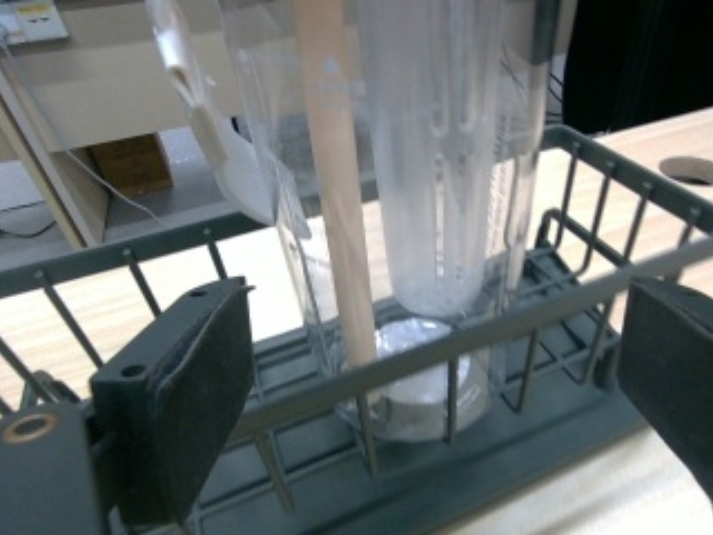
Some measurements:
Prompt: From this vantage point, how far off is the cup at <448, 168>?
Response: The depth of the cup at <448, 168> is 105 mm.

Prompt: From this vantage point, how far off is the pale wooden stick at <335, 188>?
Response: The depth of the pale wooden stick at <335, 188> is 107 mm.

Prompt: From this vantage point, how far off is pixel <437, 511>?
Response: The depth of pixel <437, 511> is 175 mm.

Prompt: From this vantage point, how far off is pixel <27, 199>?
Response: The depth of pixel <27, 199> is 1896 mm.

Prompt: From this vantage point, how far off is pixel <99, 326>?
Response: The depth of pixel <99, 326> is 300 mm.

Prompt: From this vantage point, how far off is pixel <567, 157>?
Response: The depth of pixel <567, 157> is 406 mm.

